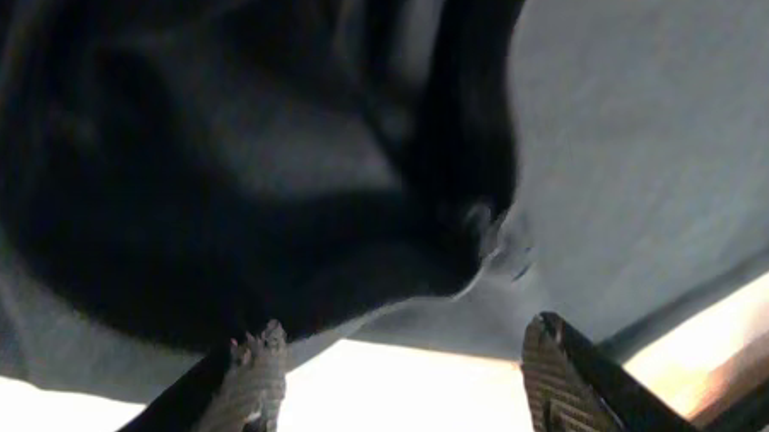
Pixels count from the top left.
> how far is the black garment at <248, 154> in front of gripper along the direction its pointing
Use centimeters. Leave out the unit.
5.1
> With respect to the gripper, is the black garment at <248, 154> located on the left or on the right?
left
